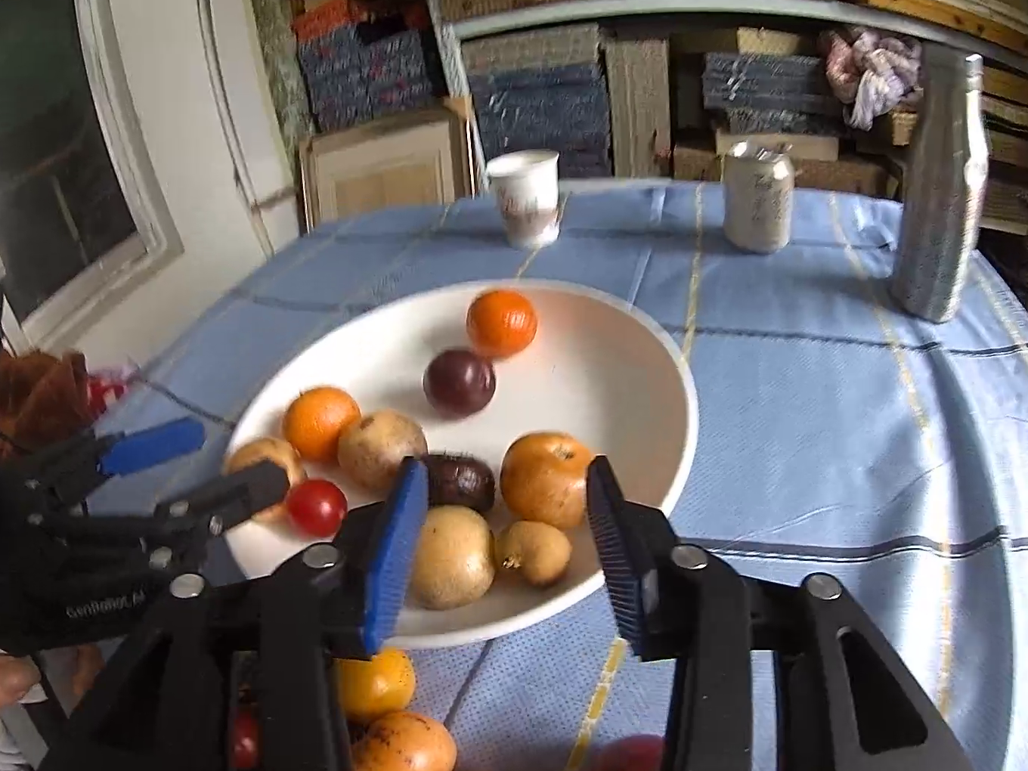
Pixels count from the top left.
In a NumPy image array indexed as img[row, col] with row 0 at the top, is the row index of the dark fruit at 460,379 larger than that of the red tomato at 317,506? no
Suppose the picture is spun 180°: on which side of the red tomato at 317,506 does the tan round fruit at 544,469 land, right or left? left
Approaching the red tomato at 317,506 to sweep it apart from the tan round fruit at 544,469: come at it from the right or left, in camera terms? right
